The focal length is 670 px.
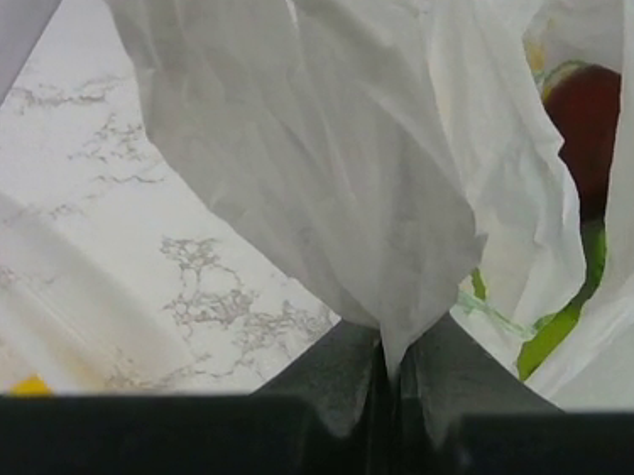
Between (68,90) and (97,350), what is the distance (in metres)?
0.225

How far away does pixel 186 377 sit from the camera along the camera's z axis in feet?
1.621

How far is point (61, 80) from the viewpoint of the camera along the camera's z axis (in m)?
0.595

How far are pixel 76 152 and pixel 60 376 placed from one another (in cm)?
22.9

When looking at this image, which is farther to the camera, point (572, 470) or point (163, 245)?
point (163, 245)

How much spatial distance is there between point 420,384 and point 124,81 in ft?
1.751

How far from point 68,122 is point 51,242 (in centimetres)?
10.2

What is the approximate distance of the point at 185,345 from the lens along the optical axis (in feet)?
1.638

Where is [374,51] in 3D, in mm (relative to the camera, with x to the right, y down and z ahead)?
(7, -24, 83)

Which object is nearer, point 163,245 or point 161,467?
point 161,467

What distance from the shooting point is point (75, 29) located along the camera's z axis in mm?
601

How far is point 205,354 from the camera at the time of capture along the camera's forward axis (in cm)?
49.2

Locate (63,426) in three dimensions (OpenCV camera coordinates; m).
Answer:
(-0.013, 0.010, 0.036)

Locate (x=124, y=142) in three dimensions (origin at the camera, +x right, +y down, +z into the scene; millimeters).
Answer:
(-154, -77, 555)

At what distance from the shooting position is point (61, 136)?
58.3cm

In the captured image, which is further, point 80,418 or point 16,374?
point 16,374

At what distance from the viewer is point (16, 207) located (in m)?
0.587

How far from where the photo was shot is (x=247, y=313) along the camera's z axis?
48.4cm

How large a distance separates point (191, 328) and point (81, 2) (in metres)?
0.317

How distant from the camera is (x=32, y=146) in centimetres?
59.3

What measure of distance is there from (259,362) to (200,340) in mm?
50
